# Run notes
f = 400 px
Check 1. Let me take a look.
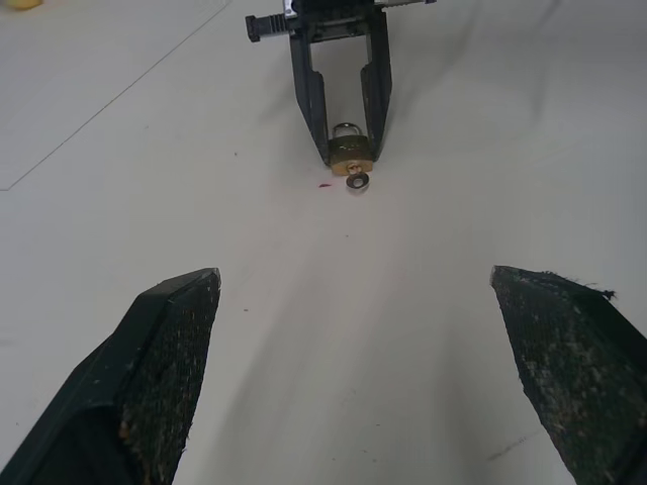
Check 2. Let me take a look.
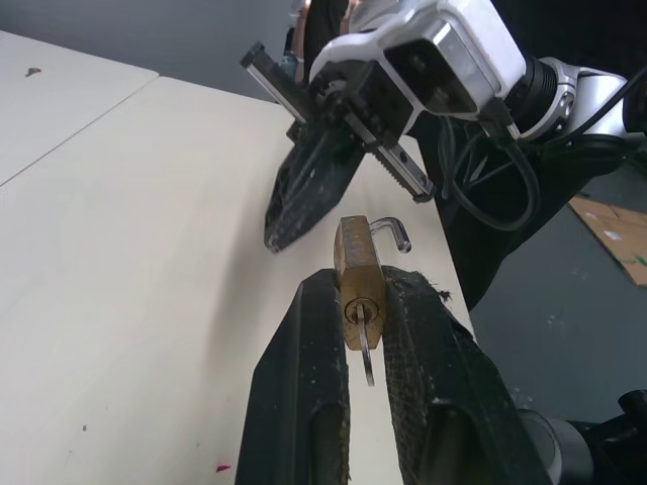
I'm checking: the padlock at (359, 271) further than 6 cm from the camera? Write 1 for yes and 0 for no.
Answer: 1
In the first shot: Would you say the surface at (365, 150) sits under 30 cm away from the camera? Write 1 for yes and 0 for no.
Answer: 1
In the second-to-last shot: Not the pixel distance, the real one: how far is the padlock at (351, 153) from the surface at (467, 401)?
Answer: 14 cm
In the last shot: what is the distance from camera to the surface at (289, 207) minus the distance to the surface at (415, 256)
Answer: -18 cm
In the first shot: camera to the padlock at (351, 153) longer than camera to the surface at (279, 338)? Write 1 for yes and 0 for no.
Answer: 1
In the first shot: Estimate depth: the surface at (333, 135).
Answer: 25 cm
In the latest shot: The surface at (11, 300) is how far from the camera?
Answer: 23 cm
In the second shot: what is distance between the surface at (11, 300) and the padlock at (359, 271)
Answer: 24 cm
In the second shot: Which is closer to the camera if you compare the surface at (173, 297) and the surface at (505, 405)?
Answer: the surface at (505, 405)
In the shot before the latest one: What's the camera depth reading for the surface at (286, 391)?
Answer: 16 cm
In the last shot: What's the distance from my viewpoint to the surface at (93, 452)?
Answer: 18 cm
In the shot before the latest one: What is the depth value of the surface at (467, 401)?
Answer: 14 cm
